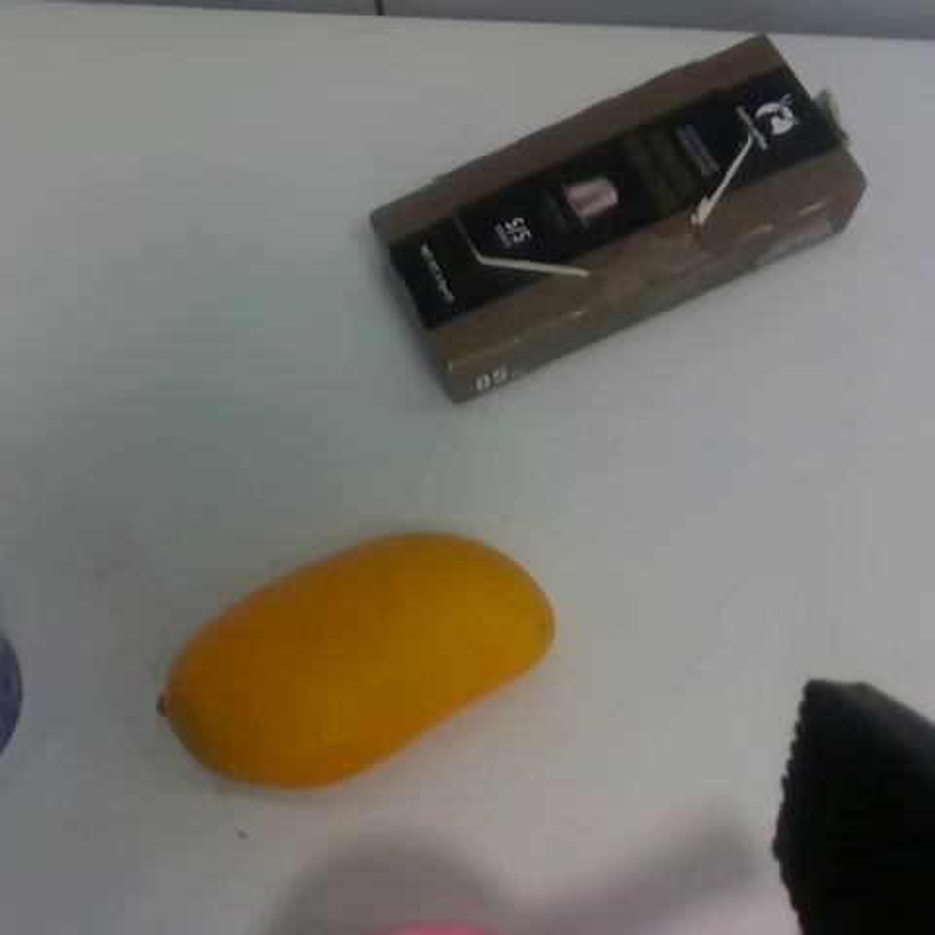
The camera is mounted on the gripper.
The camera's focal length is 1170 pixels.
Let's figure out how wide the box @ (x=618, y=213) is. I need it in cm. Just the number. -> 7.1
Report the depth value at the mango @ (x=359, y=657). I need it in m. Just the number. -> 0.336
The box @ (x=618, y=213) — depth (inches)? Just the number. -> 15.0
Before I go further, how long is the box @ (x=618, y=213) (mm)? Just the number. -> 147
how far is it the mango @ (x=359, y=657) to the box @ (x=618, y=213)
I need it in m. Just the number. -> 0.167
